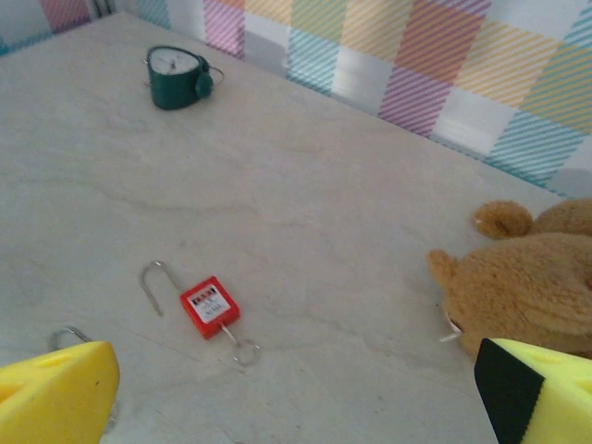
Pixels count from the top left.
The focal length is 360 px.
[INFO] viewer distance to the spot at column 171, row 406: 12 in
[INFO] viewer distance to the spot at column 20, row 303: 13 in
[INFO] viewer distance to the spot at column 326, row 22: 21 in
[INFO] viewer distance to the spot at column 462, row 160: 20 in
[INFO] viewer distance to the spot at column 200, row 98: 22 in
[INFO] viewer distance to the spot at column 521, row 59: 17 in
